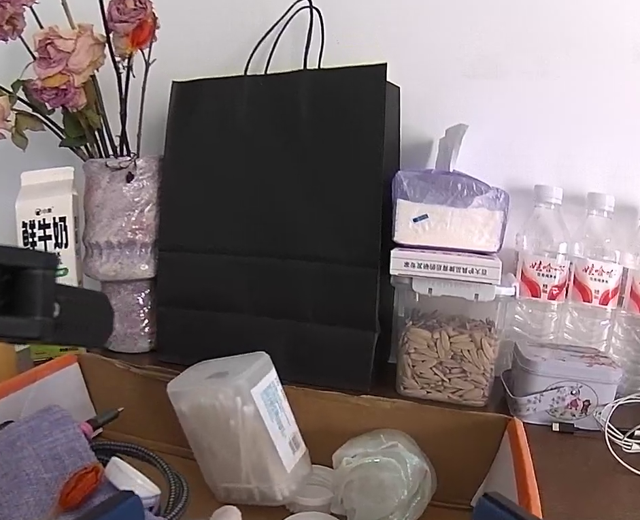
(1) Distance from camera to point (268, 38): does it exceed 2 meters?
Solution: No
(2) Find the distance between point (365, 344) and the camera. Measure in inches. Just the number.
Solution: 19.4
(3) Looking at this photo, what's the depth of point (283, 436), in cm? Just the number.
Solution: 28.2
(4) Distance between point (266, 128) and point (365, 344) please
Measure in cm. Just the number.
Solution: 24.6
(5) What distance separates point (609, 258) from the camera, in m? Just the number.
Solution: 0.490
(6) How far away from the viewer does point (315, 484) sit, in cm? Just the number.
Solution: 29.3
